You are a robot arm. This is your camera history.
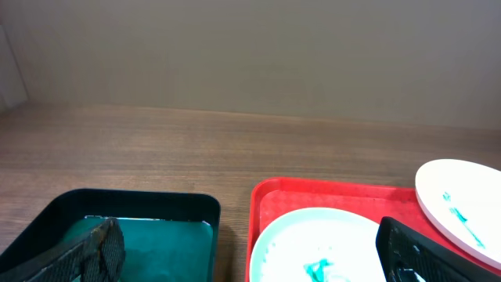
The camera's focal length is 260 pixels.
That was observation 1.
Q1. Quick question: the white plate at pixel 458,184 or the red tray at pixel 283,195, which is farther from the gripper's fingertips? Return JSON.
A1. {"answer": "white plate"}

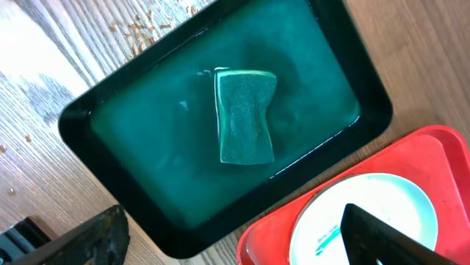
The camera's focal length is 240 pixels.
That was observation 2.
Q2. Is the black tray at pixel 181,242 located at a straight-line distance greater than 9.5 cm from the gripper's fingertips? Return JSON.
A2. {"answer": true}

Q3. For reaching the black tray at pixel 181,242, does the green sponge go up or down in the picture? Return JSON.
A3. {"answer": "down"}

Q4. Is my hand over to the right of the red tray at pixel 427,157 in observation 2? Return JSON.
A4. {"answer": false}

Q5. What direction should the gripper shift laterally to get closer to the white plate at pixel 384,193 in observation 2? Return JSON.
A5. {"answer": "right"}

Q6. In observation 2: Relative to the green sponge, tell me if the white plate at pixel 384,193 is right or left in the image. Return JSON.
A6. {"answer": "right"}

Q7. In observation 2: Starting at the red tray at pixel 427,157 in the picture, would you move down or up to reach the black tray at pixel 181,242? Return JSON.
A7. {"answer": "down"}

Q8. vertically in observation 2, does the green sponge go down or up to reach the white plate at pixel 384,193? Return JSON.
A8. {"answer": "down"}

